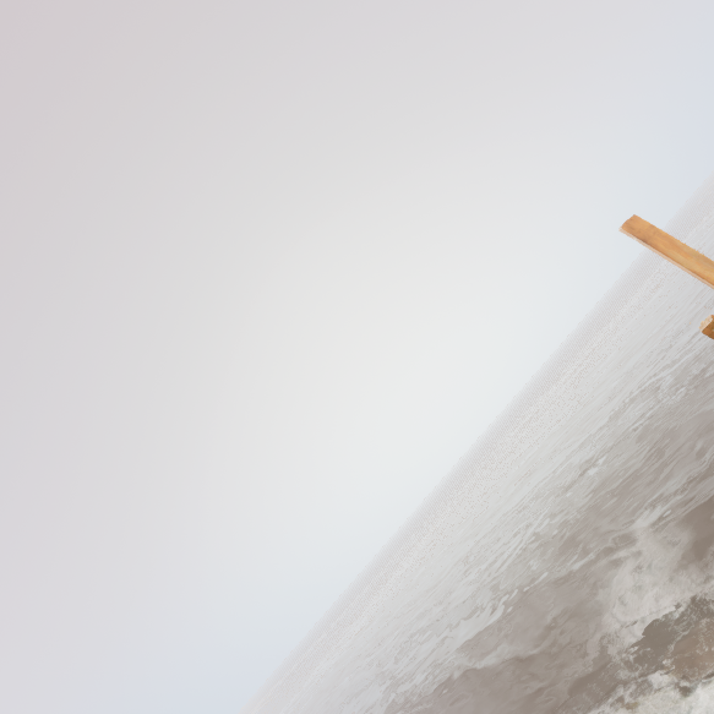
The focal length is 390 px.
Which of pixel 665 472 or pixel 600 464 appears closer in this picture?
pixel 665 472

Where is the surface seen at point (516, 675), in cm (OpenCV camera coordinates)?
(505, 1001, 1231)

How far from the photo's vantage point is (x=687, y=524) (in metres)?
10.4

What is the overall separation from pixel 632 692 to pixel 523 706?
4.56 m

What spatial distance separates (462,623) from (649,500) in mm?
12535

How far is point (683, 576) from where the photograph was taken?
9.11m

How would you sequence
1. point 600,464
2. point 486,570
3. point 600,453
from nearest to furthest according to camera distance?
point 600,464 → point 600,453 → point 486,570

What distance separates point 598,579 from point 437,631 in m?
14.8

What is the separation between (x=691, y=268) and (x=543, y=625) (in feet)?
41.2

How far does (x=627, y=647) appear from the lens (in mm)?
9023

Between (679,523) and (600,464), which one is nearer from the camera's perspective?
(679,523)

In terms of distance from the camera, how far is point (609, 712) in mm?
8126

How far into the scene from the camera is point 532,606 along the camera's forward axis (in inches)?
588

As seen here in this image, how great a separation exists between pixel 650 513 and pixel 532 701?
6639 millimetres

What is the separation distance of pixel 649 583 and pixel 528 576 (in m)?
8.55

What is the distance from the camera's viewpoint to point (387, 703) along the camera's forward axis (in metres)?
21.5

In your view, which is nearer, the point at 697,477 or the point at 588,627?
the point at 588,627

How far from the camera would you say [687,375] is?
62.2 feet

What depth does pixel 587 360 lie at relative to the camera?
6935cm

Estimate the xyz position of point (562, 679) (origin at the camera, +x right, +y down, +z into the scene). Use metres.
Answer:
(5.43, 8.44, 10.22)

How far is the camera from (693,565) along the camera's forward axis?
9.09m

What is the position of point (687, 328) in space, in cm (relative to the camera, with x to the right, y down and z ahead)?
(2238, -188, 2559)

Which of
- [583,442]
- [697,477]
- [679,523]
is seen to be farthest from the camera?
[583,442]
